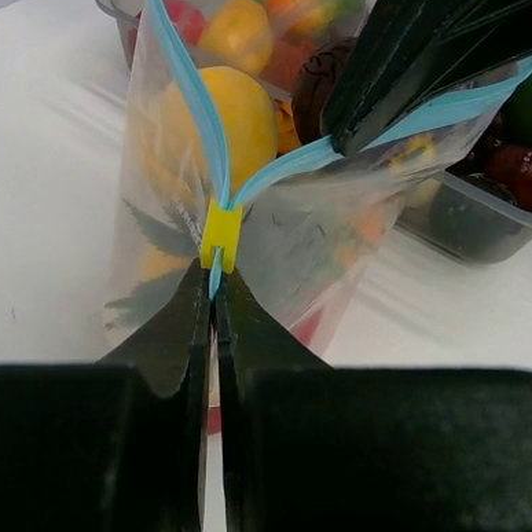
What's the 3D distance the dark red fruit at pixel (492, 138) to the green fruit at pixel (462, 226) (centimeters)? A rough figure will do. 10
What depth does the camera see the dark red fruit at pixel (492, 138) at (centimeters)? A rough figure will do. 43
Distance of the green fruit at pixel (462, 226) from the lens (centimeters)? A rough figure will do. 37
